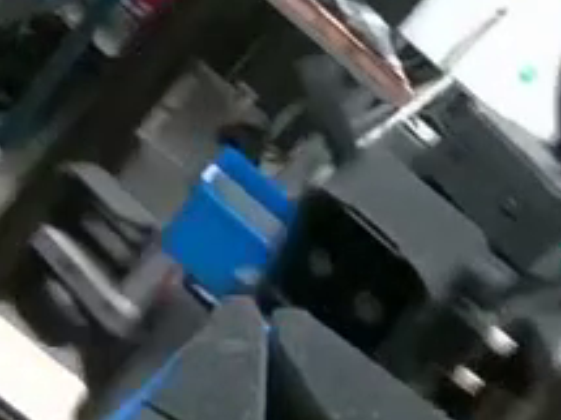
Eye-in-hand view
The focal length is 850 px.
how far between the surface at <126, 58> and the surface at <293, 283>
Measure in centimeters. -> 29.8 centimeters
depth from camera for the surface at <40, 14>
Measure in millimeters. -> 2600 millimeters
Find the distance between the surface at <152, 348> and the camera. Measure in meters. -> 0.214 meters
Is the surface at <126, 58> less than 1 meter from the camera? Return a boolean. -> true
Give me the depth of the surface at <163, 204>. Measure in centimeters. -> 293.3 centimeters
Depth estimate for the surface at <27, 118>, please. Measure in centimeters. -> 247.4 centimeters
